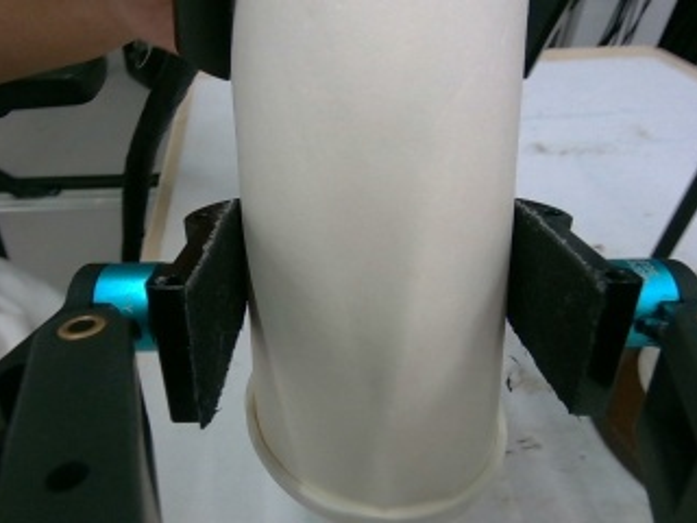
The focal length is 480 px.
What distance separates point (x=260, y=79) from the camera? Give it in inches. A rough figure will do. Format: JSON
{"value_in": 3}
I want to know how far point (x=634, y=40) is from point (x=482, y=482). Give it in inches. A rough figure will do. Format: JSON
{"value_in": 60}
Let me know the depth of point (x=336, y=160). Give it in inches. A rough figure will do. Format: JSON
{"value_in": 3}
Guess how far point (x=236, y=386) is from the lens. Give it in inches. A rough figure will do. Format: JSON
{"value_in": 8}
